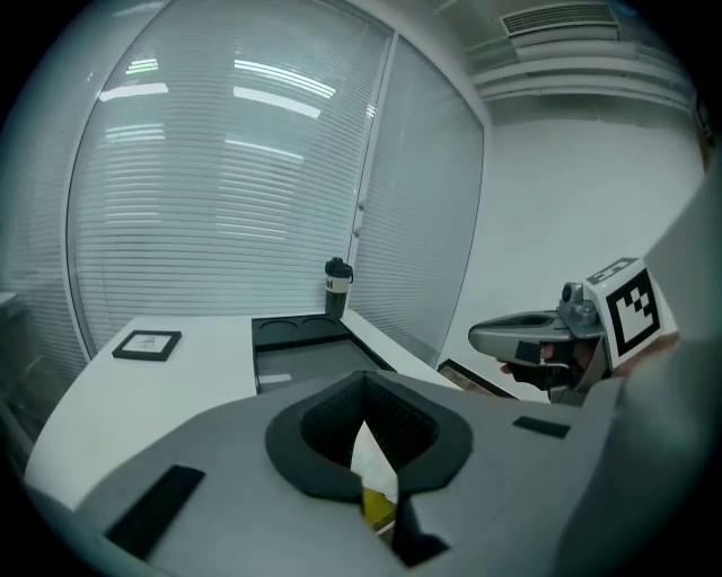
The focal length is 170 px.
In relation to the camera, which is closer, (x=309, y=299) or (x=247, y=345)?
(x=247, y=345)

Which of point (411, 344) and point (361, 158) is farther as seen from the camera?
point (411, 344)

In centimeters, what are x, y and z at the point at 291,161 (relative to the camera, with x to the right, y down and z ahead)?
(-22.0, -39.5, 43.9)

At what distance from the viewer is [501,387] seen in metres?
1.001

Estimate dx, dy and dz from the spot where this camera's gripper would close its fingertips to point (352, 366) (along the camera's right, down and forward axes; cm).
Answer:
(-2.4, 8.2, 16.3)

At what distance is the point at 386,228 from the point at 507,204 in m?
1.120

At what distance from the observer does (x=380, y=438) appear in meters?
0.079

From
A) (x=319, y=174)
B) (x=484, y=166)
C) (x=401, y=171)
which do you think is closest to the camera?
(x=319, y=174)

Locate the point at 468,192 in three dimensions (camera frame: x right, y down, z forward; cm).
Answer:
(77.4, -69.5, 102.1)

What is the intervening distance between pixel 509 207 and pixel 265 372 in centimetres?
165.9

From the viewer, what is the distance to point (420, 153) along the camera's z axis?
27.63 inches

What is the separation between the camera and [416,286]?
0.938m

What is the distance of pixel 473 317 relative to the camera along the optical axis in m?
1.213

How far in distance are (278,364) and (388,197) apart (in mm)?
717

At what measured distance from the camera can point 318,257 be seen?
58.6 cm

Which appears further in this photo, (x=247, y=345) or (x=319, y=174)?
(x=319, y=174)

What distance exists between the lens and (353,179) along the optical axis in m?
0.571

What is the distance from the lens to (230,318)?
449 mm

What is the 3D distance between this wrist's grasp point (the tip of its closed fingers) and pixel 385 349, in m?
0.363

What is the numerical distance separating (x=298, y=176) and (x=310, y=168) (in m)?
0.051

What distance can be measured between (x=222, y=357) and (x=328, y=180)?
0.599 m

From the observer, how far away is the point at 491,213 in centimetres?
109.2

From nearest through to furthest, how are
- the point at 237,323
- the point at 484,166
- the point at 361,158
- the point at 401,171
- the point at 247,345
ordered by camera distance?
the point at 247,345 → the point at 237,323 → the point at 361,158 → the point at 401,171 → the point at 484,166

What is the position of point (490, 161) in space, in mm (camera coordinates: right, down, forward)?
(1089, -1074, 1043)

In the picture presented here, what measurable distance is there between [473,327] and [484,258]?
1315mm

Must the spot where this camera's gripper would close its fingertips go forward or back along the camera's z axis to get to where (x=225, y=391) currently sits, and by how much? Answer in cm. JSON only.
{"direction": "forward", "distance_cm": 10.7}

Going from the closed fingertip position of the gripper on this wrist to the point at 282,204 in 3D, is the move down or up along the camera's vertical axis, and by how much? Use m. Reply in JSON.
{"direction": "up", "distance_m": 0.311}
